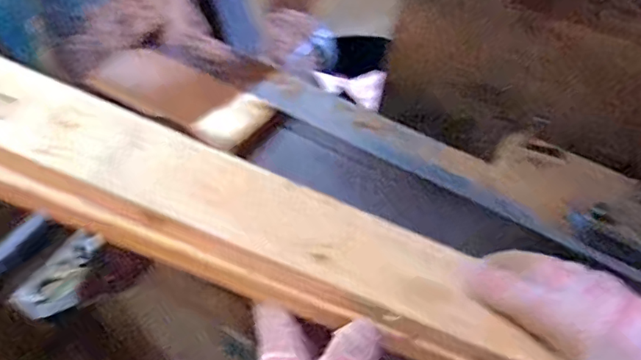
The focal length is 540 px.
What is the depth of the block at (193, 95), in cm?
60.3
